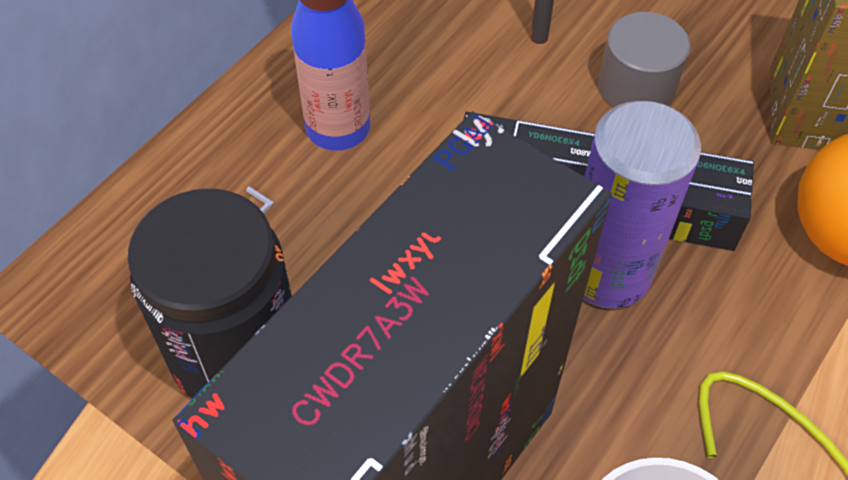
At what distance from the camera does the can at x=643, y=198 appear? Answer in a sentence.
I'd say 20.0 inches.

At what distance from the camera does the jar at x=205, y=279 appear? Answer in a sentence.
I'd say 19.0 inches.

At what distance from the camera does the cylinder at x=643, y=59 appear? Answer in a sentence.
I'd say 25.8 inches.

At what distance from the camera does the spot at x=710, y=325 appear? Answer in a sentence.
I'd say 23.7 inches.

